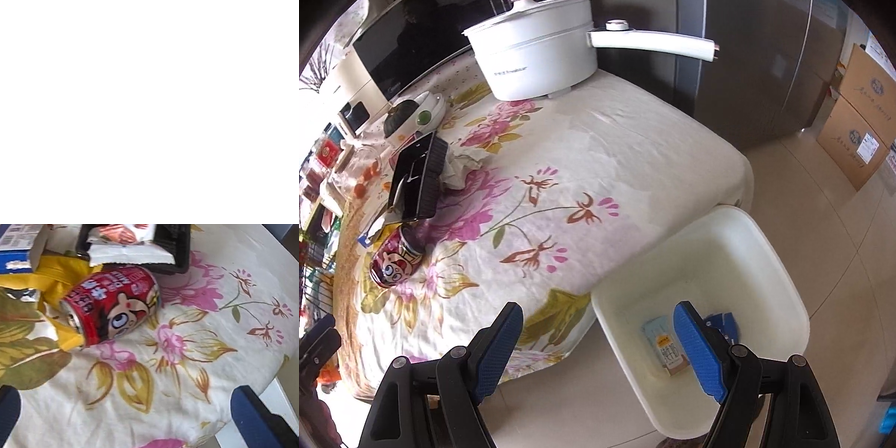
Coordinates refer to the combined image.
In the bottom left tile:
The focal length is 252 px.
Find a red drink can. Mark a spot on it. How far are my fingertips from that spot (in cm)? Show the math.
Where the fingertips would meet: pixel (124, 383), depth ≈ 13.1 cm
Red drink can: pixel (113, 310), depth ≈ 20.8 cm
Forward = object depth − fingertip depth = 20.8 − 13.1 = 7.7 cm
Right of the fingertips ≈ -0.9 cm
Down from the fingertips ≈ -4.1 cm
Straight-line distance = √(forward² + right² + down²) = √(7.7² + (-0.9)² + (-4.1)²) = 8.8 cm
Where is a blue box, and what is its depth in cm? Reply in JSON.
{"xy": [13, 245], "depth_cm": 21.7}
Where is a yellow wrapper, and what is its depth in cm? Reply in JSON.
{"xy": [54, 273], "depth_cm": 23.8}
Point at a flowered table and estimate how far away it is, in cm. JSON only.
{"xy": [176, 387], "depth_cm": 22.8}
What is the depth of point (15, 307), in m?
0.232
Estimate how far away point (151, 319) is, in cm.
26.4
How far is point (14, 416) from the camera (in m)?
0.098
